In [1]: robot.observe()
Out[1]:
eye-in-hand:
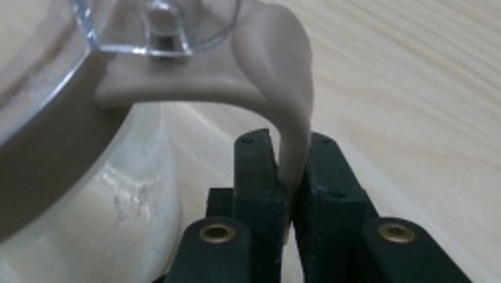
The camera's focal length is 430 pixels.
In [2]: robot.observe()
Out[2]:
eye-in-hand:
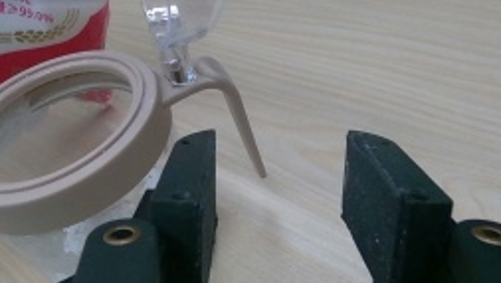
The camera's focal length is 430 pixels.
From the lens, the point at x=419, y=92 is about 26.1 centimetres away.
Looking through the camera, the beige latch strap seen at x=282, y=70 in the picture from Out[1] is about 7.5 centimetres away.
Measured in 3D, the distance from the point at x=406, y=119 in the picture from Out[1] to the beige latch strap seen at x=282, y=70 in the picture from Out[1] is 10.1 centimetres.
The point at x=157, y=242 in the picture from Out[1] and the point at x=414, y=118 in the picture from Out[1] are 10.5 centimetres apart.
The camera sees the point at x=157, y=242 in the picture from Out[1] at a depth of 11.3 centimetres.
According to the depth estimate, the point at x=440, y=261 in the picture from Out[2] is 7.5 centimetres from the camera.
